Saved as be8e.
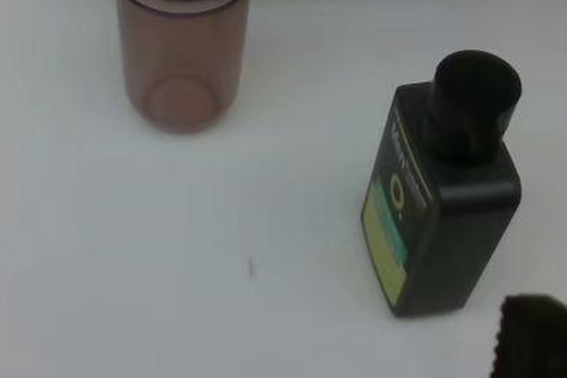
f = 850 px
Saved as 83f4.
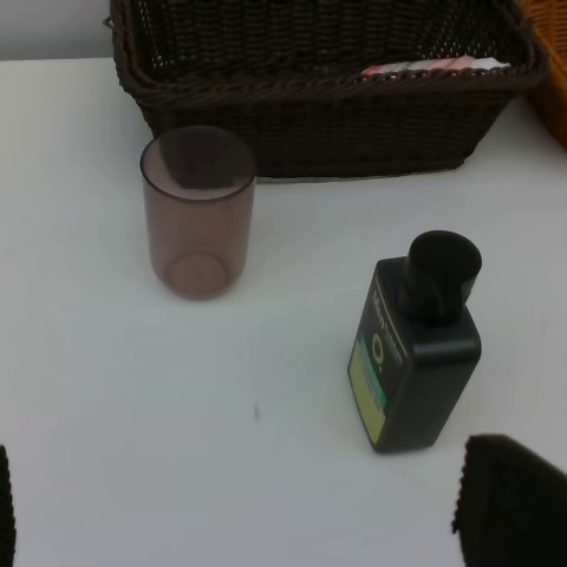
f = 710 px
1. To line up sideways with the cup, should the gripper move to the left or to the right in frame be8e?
left
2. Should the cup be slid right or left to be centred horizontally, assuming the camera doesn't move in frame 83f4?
right
